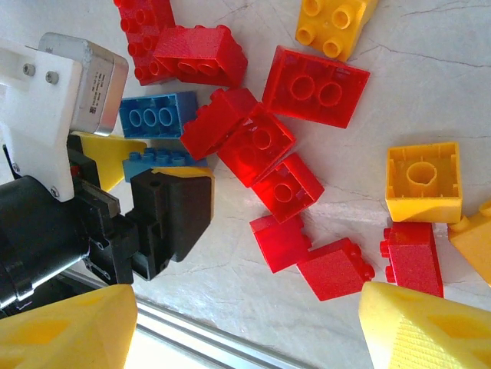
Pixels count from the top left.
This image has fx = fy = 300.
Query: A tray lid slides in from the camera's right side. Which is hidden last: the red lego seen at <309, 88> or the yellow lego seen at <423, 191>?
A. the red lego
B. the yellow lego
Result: A
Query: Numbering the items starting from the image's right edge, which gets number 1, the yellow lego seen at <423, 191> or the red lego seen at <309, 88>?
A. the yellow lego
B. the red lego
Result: A
